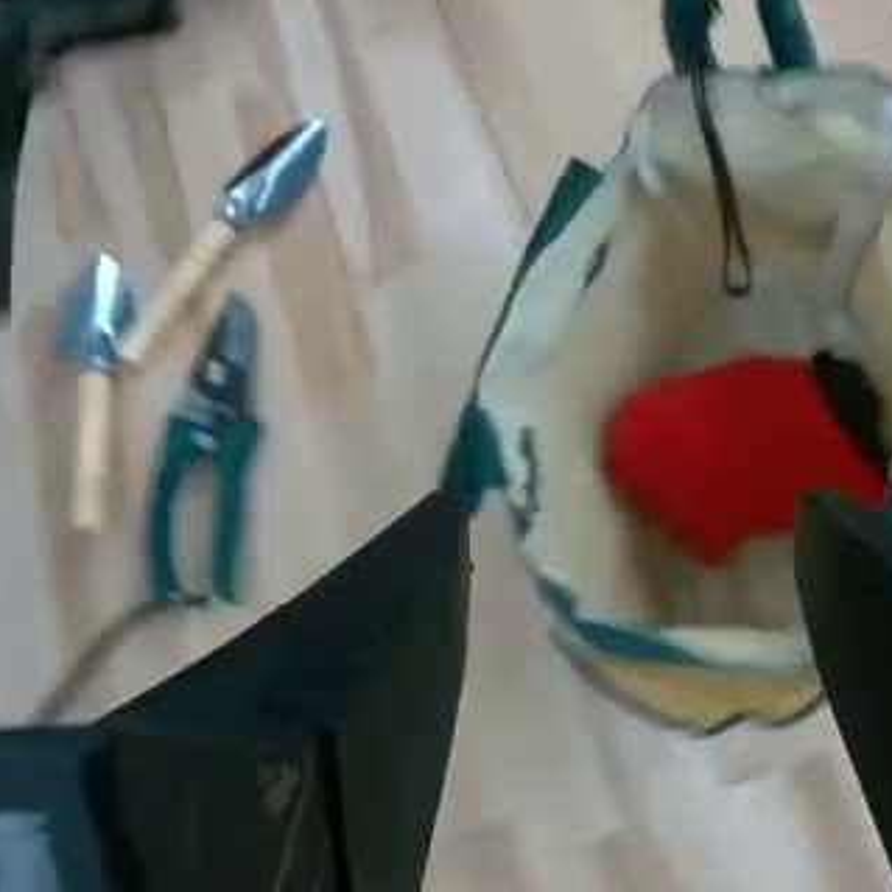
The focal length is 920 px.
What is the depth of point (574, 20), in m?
0.496
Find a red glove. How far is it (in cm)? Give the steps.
Location: (722, 440)
Edges: (627, 497), (831, 419)
Size in pixels = sqrt((831 - 627)^2 + (497 - 419)^2) = 218 px
Actual size ≈ 8.1 cm
Distance from the camera = focal length * actual size / size in pixels = 920 * 8.1 / 218 = 34.2 cm
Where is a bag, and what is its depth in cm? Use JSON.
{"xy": [798, 225], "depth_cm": 34.9}
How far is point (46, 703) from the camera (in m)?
0.457
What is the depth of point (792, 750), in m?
0.350
